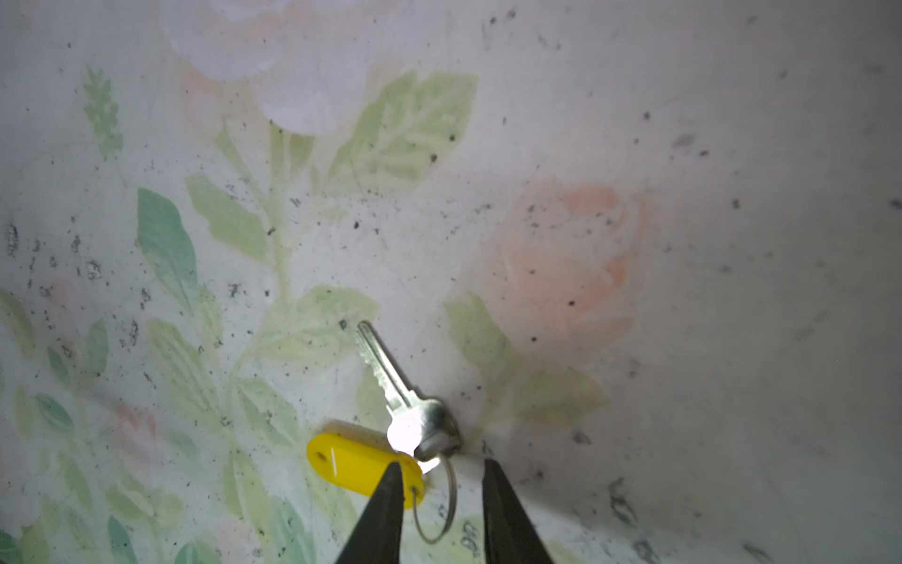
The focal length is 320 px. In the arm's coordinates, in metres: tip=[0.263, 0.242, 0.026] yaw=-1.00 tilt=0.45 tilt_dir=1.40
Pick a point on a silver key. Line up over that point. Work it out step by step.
Silver key: at (424, 435)
Where the gripper would land: (451, 452)
Offset right in the picture ≈ -0.009 m
Offset up in the picture ≈ 0.004 m
Picture right, in the arm's axes = (cos(yaw), sin(yaw)) = (cos(-1.00), sin(-1.00)) = (0.540, -0.841)
Picture up, in the arm's axes = (-sin(yaw), cos(yaw)) = (0.841, 0.540)
Move = offset right · picture right + offset up · picture up = -0.009 · (0.540, -0.841) + 0.004 · (0.841, 0.540) = (-0.001, 0.010) m
New position = tip + move = (0.263, 0.242) + (-0.001, 0.010) = (0.262, 0.252) m
Length of the move = √((-0.001)² + 0.010²) = 0.010 m
Lined up before moving (within 0.02 m)? 0.010 < 0.02, so yes
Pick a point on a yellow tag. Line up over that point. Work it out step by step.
Yellow tag: at (352, 465)
Where the gripper would land: (451, 452)
Offset right in the picture ≈ -0.038 m
Offset up in the picture ≈ -0.010 m
Picture right, in the arm's axes = (cos(yaw), sin(yaw)) = (cos(-1.00), sin(-1.00)) = (0.540, -0.841)
Picture up, in the arm's axes = (-sin(yaw), cos(yaw)) = (0.841, 0.540)
Move = offset right · picture right + offset up · picture up = -0.038 · (0.540, -0.841) + (-0.010) · (0.841, 0.540) = (-0.029, 0.027) m
New position = tip + move = (0.263, 0.242) + (-0.029, 0.027) = (0.234, 0.269) m
Length of the move = √((-0.029)² + 0.027²) = 0.040 m
Lined up before moving (within 0.02 m)? 0.040 ≥ 0.02, so no
